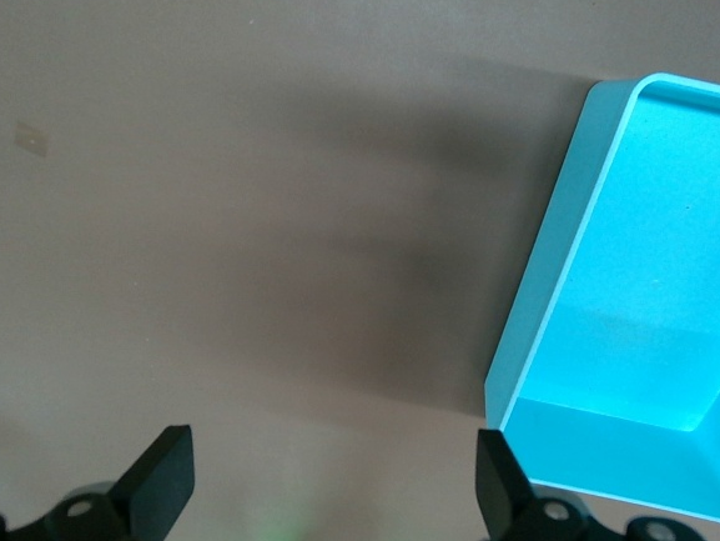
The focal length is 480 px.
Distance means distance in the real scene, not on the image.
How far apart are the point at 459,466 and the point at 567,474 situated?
149 millimetres

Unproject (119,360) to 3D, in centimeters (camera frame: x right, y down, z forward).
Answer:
(-25.5, 9.5, 51.5)

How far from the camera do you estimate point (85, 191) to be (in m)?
0.44

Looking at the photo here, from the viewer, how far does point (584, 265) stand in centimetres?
41.3

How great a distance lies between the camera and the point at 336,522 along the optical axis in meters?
0.59

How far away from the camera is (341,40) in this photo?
1.183 feet

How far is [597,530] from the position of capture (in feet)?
0.34

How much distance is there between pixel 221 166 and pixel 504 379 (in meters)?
0.30

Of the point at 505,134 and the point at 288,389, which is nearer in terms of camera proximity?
the point at 505,134

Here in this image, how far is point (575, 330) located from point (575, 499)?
0.20m

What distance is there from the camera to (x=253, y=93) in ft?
1.26

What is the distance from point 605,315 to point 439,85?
0.825 feet

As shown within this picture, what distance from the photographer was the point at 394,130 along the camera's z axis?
0.38 meters

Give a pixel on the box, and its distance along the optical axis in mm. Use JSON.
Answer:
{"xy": [555, 277], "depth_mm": 332}

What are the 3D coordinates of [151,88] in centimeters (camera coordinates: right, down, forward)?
(-16.8, -14.7, 39.0)

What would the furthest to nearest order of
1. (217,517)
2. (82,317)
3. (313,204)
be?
(217,517) > (82,317) > (313,204)

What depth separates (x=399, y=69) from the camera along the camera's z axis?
1.196ft

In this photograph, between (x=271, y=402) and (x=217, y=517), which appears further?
(x=217, y=517)
